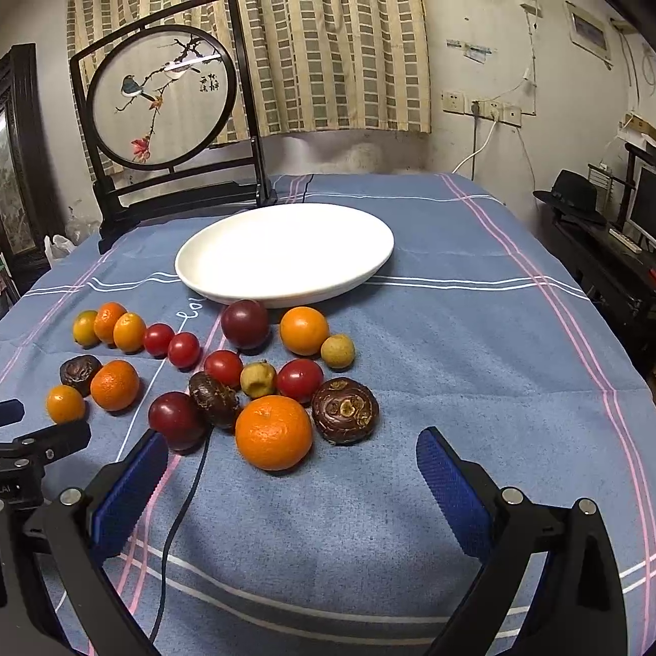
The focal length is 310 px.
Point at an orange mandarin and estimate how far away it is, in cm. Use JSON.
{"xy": [274, 432], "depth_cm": 16.2}
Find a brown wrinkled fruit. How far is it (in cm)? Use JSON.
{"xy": [344, 410], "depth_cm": 18.4}
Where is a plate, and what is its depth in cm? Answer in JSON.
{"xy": [286, 298], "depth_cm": 25.8}
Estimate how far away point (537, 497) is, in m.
0.128
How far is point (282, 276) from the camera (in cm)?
33.9
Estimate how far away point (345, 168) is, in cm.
105.6
